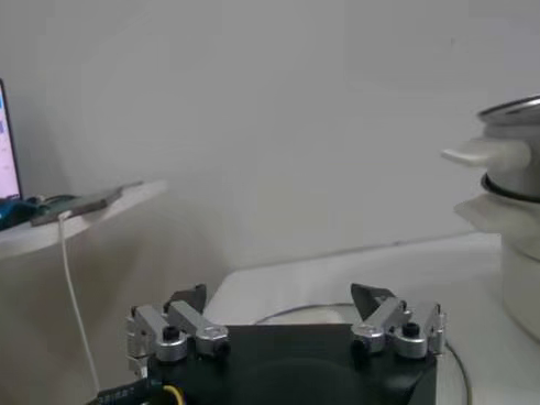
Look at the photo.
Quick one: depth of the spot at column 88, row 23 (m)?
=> Close to 0.673 meters.
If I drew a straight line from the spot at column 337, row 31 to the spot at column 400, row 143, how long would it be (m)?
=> 0.218 meters or so.
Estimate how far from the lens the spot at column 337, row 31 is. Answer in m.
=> Somewhere near 0.608 meters.
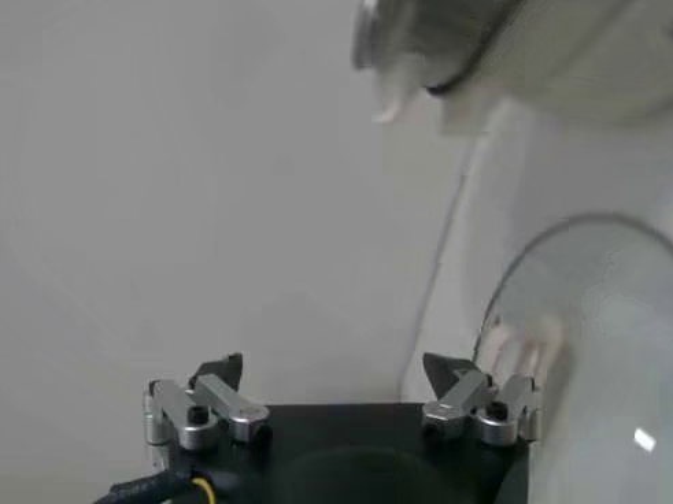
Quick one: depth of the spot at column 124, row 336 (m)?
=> Close to 0.686 meters.
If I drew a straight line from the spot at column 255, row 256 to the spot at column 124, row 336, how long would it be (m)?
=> 0.245 meters or so.
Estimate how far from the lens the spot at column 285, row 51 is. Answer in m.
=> Somewhere near 0.620 meters.
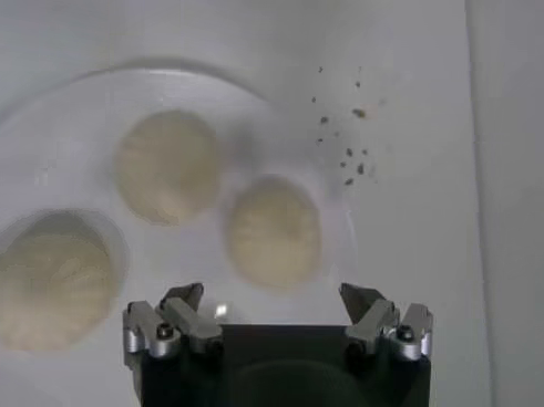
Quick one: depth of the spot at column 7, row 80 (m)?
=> Close to 0.259 meters.
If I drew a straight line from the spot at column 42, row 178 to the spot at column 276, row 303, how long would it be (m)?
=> 0.210 meters or so.
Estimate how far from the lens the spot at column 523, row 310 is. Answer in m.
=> Somewhere near 0.420 meters.
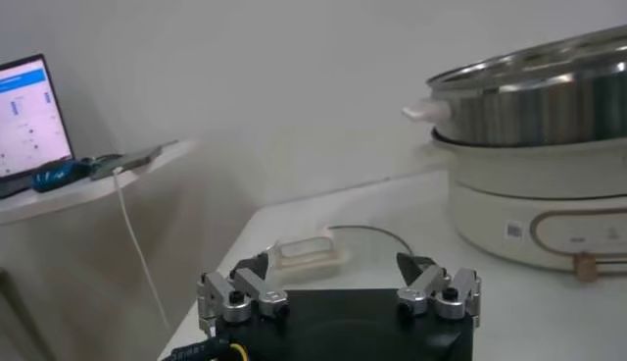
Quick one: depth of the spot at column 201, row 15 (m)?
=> Close to 0.681 meters.
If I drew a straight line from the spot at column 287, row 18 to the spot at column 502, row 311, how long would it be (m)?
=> 0.635 meters or so.
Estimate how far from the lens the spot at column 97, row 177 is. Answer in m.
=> Somewhere near 0.431 meters.
